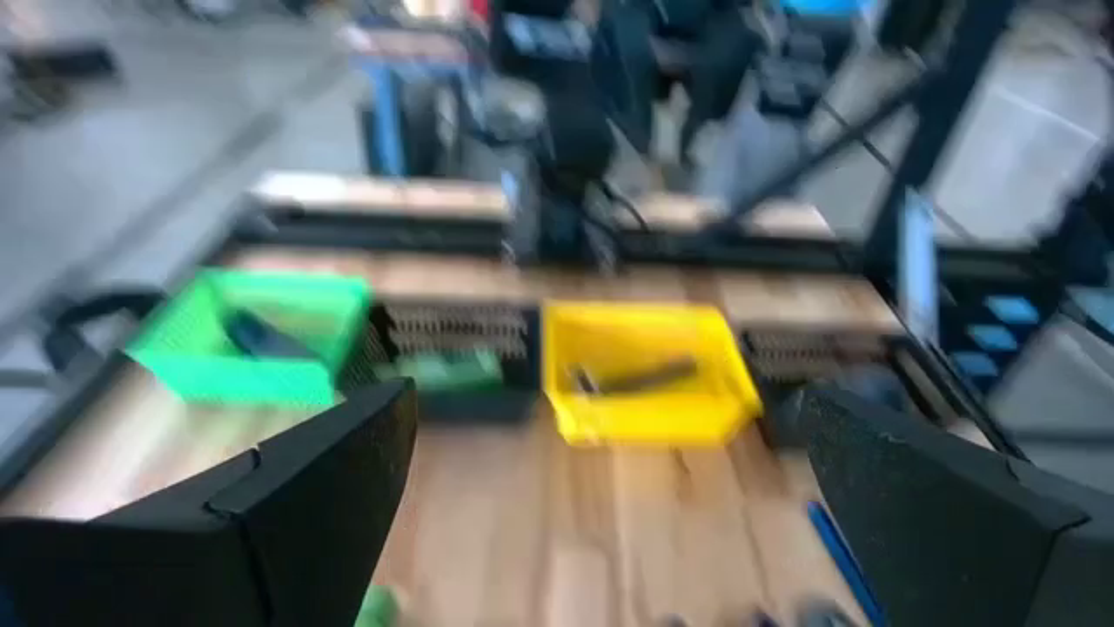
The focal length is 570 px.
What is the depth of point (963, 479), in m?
0.069
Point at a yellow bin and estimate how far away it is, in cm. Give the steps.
Position in the image: (613, 340)
Edge pixels: (650, 443), (652, 305)
Span in the image = √((652 − 650)² + (443 − 305)²) = 138 px
Actual span ≈ 12.0 cm
Distance = focal length × actual span ÷ span in the image = 570 × 12.0 ÷ 138 = 49.6 cm
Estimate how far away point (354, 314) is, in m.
0.458
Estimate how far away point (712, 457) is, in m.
0.437
